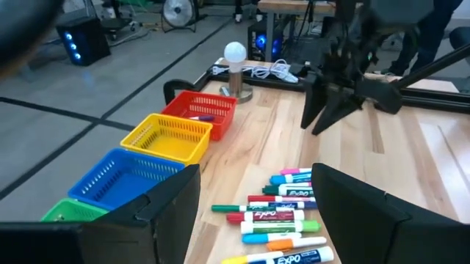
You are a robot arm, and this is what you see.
Would the white cap at x=325, y=251 be on the left or right hand side of a person facing the camera head-on? left
Reading the picture as a north-up map, is the pink marker at x=302, y=169 further north than the orange-capped marker at x=284, y=245? yes
Splitting the photo down the middle, which half would be safe to throw away if the white cap at x=325, y=251 is needed, left or right? left
